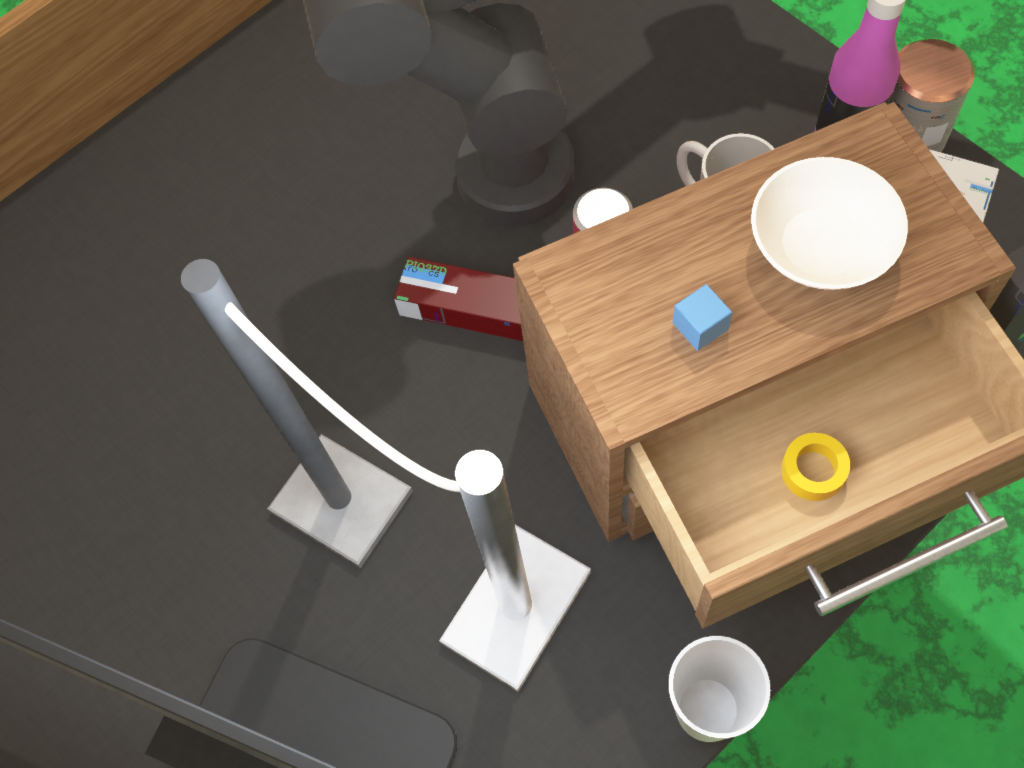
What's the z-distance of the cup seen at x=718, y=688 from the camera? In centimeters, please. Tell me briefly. That's 100 centimeters.
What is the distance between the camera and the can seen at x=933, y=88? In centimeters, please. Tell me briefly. 110 centimeters or so.
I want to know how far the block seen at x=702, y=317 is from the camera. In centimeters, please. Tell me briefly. I'd say 86 centimeters.
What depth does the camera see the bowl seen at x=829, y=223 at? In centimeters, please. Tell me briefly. The camera is 91 centimeters from the bowl seen at x=829, y=223.
